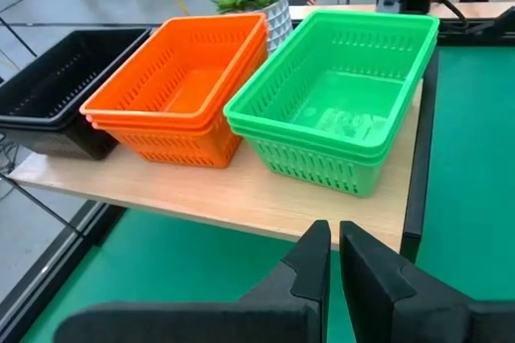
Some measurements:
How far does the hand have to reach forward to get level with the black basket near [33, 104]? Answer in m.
Close to 0.247 m.
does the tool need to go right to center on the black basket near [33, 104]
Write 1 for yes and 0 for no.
0
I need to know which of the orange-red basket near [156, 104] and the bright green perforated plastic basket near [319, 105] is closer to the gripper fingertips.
Nearer: the bright green perforated plastic basket
